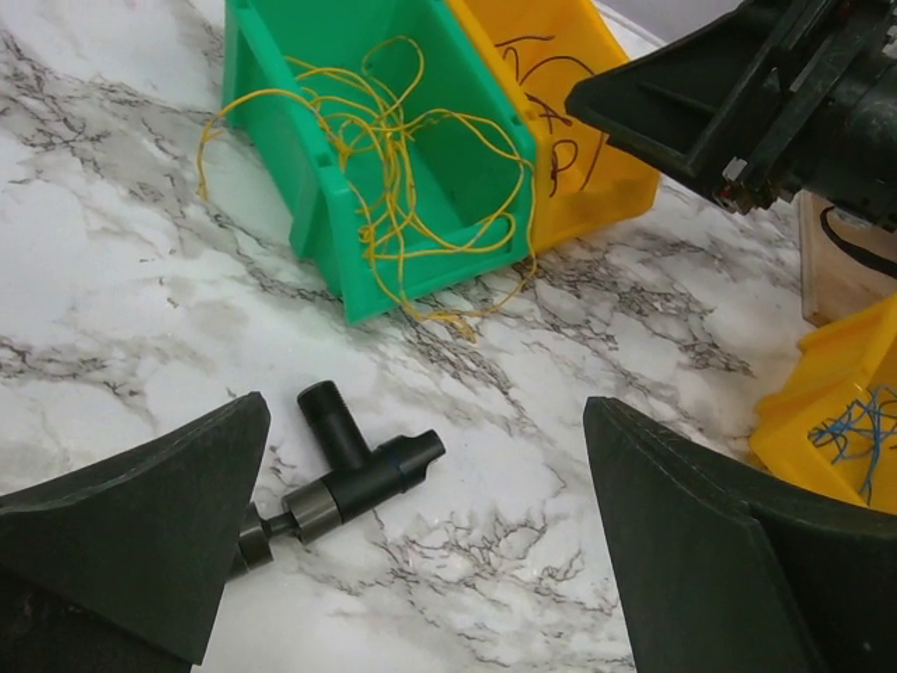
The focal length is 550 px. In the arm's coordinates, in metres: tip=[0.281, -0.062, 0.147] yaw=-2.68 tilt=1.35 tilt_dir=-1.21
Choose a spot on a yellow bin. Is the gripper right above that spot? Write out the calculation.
Yellow bin: at (540, 45)
Spot straight below the gripper: (342, 488)
Error right in the image ~ 0.111 m
Error up in the image ~ 0.319 m
Image right, in the arm's axes = (cos(yaw), sin(yaw)) = (cos(-2.68), sin(-2.68)) = (-0.895, -0.445)
Image up, in the arm's axes = (-sin(yaw), cos(yaw)) = (0.445, -0.895)
Move = error right * image right + error up * image up = 0.111 * (-0.895, -0.445) + 0.319 * (0.445, -0.895) = (0.043, -0.335) m
Goal = tip + move = (0.281, -0.062) + (0.043, -0.335) = (0.324, -0.397) m
Length of the move = sqrt(0.043**2 + (-0.335)**2) = 0.338 m
Lined up (within 0.02 m)? 0.338 >= 0.02, so no
